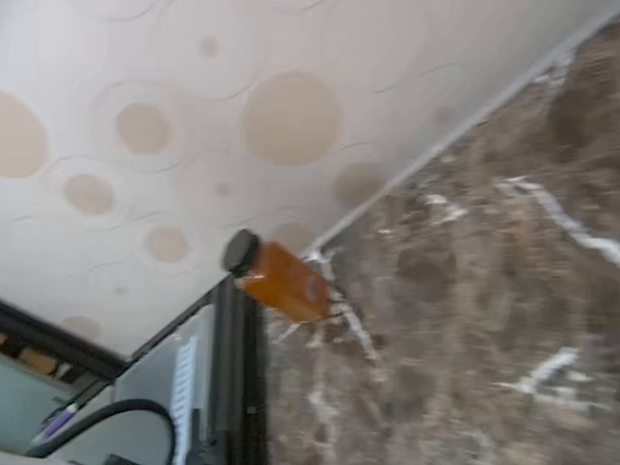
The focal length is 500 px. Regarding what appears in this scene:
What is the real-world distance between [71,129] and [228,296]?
263 mm

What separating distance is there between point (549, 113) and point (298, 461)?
33.1 centimetres

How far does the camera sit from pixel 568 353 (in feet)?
1.042

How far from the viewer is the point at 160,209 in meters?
0.584

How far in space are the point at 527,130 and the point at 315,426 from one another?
11.26 inches

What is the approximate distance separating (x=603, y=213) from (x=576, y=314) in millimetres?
67

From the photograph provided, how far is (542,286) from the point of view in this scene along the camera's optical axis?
35.0 cm

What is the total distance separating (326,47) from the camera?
0.483m

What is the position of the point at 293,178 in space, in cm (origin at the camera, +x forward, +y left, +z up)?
(57.2, 2.2, 5.8)

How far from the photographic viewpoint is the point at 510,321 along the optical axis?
0.353 meters

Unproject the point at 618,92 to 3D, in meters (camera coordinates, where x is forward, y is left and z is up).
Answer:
(0.388, -0.216, 0.093)

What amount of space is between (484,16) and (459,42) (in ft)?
0.091

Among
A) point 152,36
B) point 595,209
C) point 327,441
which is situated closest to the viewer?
point 595,209

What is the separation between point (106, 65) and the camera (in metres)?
0.470

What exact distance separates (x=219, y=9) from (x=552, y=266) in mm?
336

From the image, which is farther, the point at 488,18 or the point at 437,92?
the point at 437,92

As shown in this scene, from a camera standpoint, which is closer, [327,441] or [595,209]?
[595,209]

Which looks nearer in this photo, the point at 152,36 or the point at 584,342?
the point at 584,342

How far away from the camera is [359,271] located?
484 mm

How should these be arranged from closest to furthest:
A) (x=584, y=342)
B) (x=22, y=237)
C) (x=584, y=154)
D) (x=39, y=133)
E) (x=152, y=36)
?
(x=584, y=342) < (x=584, y=154) < (x=152, y=36) < (x=39, y=133) < (x=22, y=237)

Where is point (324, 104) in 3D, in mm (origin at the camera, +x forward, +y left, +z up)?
(519, -12, 123)

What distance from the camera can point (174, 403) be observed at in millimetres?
599

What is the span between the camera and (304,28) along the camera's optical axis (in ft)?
1.538
